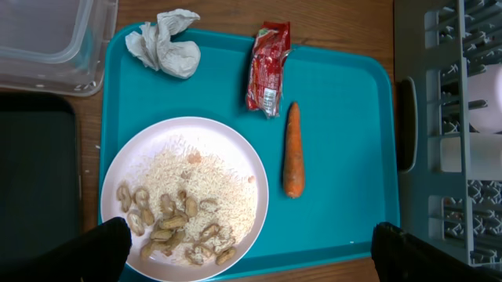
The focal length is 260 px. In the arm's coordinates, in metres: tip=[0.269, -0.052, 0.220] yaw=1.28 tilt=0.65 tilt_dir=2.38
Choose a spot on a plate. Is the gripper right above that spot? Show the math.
Plate: at (181, 188)
Spot straight below the gripper: (189, 190)
Offset right in the image ≈ -0.009 m
Offset up in the image ≈ 0.002 m
Image right, in the arm's axes = (cos(yaw), sin(yaw)) = (cos(1.28), sin(1.28)) = (0.287, 0.958)
Image up, in the arm's axes = (-sin(yaw), cos(yaw)) = (-0.958, 0.287)
Move = offset right * image right + offset up * image up = -0.009 * (0.287, 0.958) + 0.002 * (-0.958, 0.287) = (-0.004, -0.008) m
Goal = tip + move = (0.269, -0.052) + (-0.004, -0.008) = (0.265, -0.060) m
Distance to move = sqrt((-0.004)^2 + (-0.008)^2) = 0.009 m
Lined up (within 0.02 m)? 0.009 < 0.02, so yes
